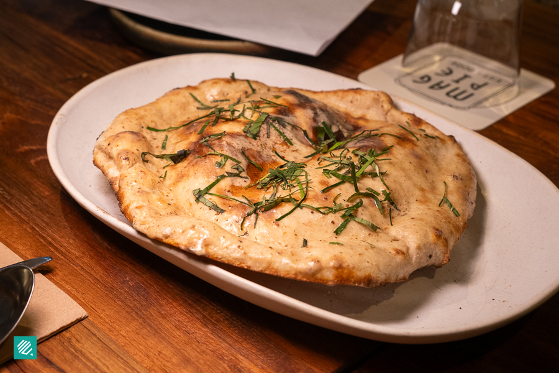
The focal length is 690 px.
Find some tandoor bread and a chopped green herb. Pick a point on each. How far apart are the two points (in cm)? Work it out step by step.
Tandoor bread: at (292, 180), depth: about 37.1 cm
Chopped green herb: at (168, 156), depth: about 39.2 cm
Gap across the image: about 7.2 cm
Depth gap = 39.2 - 37.1 = 2.1 cm
Total distance = sqrt(gap across the image^2 + depth gap^2) = sqrt(7.2^2 + 2.1^2) = 7.5 cm
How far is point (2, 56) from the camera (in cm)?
57.2
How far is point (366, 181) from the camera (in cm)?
37.3
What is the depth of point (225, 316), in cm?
35.3
